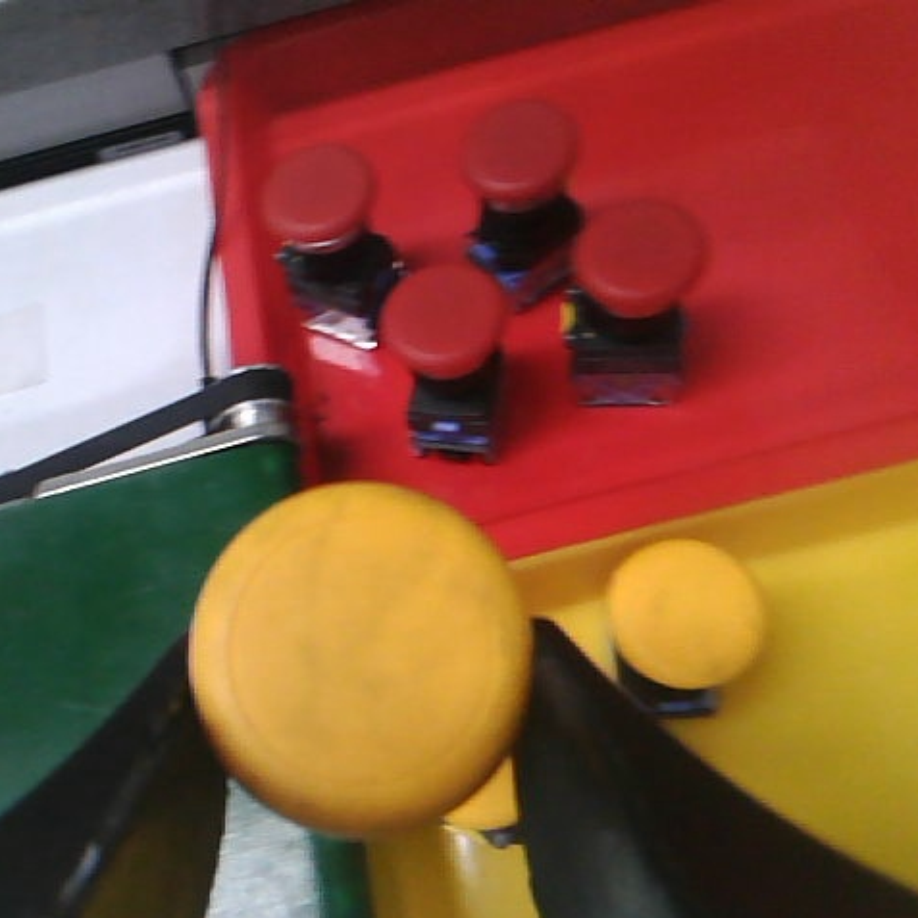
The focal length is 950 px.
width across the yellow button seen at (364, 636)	0.036 m.
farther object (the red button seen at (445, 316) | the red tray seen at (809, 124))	The red tray.
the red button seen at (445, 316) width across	0.036 m.
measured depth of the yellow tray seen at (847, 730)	0.290 m.
